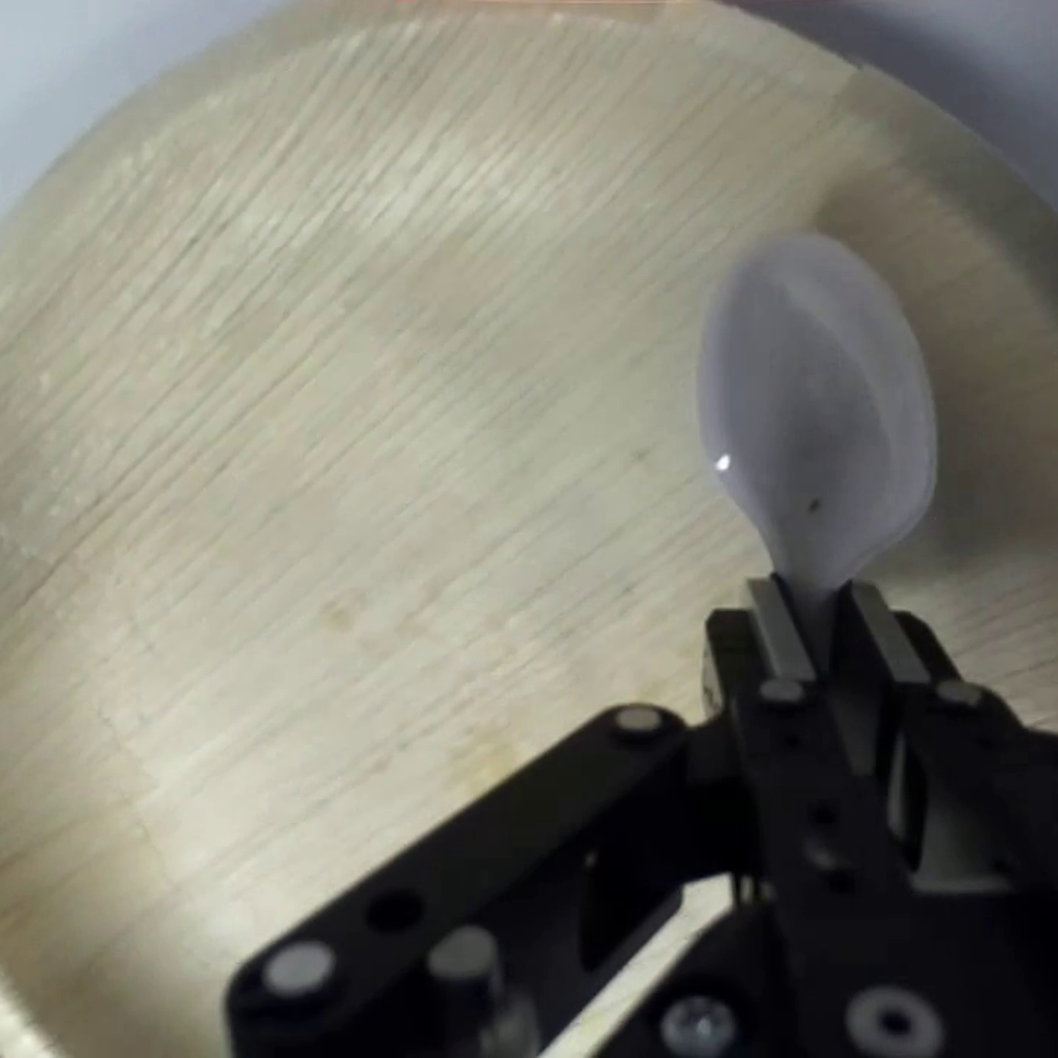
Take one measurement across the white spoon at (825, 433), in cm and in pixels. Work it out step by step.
Real span ≈ 3.8 cm
Edge pixels: (725, 488), (928, 379)
Span in the image = √((928 − 725)² + (488 − 379)²) = 230 px
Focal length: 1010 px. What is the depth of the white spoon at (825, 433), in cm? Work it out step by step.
Distance from the camera = focal length × real span / span in the image = 1010 × 3.8 / 230 = 16.7 cm
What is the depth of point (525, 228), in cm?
19.0
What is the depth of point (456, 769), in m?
0.213
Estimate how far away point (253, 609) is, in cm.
21.0
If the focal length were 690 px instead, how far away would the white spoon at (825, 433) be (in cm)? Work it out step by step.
Distance from the camera = focal length × real span / span in the image = 690 × 3.8 / 230 = 11.4 cm
